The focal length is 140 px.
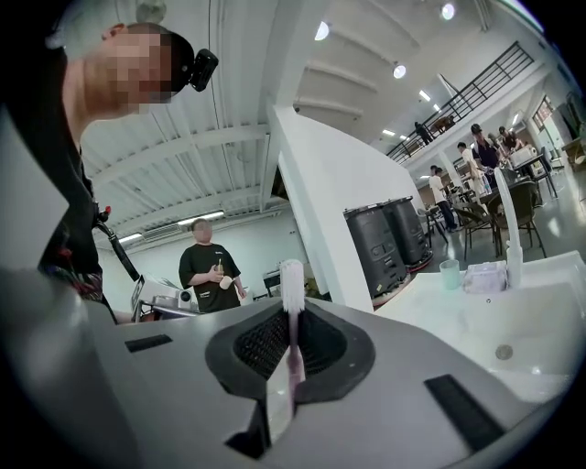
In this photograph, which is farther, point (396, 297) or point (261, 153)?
point (261, 153)

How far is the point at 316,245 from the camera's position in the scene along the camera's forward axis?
111.9 centimetres

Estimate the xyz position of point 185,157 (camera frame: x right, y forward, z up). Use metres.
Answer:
(-1.623, 1.597, 1.070)

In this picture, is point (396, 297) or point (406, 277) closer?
point (396, 297)

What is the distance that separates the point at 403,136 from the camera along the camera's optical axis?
533.2 centimetres

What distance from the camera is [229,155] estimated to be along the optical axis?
1.95m

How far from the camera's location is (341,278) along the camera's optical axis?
926 millimetres

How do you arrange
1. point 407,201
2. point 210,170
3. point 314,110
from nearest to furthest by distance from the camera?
point 407,201 < point 210,170 < point 314,110

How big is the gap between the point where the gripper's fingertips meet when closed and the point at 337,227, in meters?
0.96

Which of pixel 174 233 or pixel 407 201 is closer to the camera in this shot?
pixel 407 201

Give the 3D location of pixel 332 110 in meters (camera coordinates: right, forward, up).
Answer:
(1.602, 4.576, 4.937)

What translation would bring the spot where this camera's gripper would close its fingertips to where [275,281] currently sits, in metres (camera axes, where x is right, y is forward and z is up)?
(-0.287, 1.914, -0.758)

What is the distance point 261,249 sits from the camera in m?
4.12

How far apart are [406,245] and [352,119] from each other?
6432 millimetres

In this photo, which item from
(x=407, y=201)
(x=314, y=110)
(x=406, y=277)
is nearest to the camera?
(x=406, y=277)

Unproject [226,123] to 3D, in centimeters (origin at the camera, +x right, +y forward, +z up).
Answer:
(-86.6, 140.1, 135.3)

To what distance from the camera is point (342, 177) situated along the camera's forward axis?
211.8 centimetres

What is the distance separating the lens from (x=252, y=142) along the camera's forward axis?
74.46 inches

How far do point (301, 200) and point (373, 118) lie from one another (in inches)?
280.25

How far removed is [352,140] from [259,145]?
209.5cm

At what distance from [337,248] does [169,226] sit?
4.04m

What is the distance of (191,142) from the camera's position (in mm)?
1231

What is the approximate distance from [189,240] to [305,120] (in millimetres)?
4162

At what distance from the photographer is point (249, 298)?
3.50m

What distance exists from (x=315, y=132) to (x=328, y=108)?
3802 mm

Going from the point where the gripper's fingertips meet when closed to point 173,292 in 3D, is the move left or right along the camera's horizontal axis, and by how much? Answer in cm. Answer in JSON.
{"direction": "left", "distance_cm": 18.3}

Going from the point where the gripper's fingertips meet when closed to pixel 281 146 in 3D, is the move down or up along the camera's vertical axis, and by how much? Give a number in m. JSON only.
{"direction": "up", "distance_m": 0.887}
